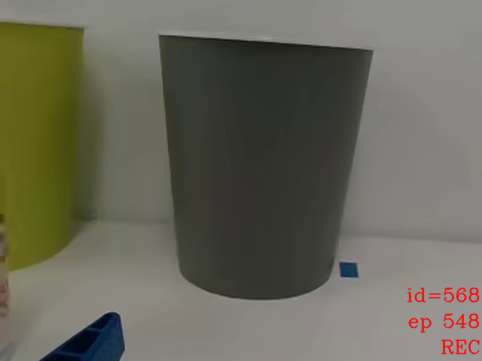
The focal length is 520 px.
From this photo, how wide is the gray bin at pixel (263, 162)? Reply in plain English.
I'd say 16.7 centimetres.
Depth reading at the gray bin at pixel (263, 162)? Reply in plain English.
The gray bin at pixel (263, 162) sits about 42.3 centimetres away.
